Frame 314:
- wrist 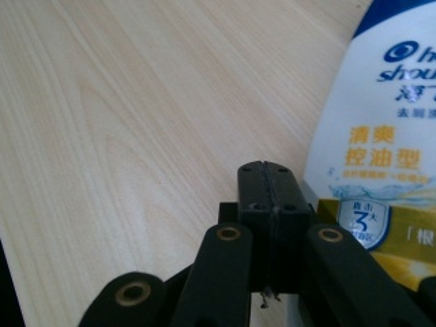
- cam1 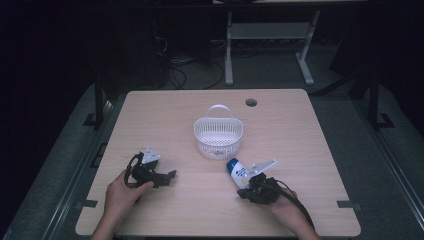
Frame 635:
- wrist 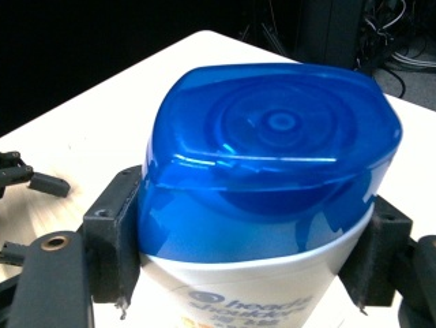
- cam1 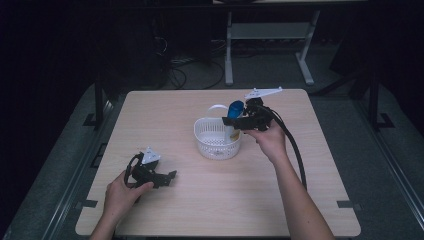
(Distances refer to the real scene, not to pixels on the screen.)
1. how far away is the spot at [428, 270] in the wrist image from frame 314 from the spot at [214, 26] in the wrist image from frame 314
145 millimetres
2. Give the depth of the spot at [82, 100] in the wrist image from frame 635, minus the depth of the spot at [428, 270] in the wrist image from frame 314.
396 millimetres
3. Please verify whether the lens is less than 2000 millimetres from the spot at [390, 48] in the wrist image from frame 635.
yes
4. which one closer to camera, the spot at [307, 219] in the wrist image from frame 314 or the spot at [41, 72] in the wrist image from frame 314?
the spot at [307, 219] in the wrist image from frame 314
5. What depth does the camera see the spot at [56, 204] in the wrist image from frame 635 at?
333 millimetres
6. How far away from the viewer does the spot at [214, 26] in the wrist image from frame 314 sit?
160 millimetres
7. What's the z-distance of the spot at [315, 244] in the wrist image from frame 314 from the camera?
65 millimetres
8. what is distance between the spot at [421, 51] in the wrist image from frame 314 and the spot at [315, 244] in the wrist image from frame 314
73 millimetres
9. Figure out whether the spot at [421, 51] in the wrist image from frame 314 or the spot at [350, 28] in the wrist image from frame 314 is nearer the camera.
the spot at [421, 51] in the wrist image from frame 314
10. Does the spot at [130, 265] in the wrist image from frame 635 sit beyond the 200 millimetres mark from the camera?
no
